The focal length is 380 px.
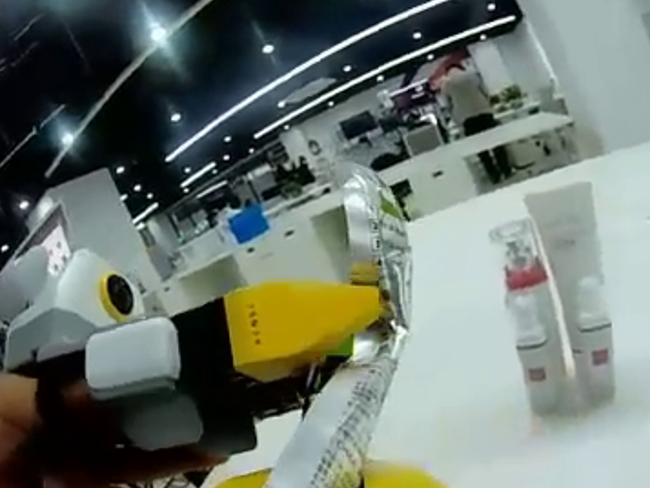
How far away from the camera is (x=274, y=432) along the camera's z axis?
18.13 inches

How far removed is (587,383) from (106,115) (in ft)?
16.097

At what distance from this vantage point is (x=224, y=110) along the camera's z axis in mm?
5167

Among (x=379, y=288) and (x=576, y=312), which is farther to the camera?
(x=576, y=312)

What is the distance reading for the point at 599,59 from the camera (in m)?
1.938

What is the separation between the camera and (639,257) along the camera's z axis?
0.408 meters

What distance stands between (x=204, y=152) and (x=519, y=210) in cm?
536.2

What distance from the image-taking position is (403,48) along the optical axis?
547.1 cm

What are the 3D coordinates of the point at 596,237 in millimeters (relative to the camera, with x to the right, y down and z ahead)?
(218, -13, 255)

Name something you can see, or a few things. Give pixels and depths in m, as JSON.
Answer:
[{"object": "hanging tube", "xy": [330, 450], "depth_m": 0.087}]

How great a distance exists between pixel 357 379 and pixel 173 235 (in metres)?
5.672

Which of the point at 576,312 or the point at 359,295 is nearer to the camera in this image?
the point at 359,295

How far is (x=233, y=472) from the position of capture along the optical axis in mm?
409

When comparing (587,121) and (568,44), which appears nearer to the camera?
(568,44)

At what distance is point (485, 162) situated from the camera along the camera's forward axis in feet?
12.781

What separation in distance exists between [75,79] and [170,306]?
97.73 inches

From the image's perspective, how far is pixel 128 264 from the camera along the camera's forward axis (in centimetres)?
443.0

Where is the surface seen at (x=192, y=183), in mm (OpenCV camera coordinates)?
(-1996, -964, 5557)
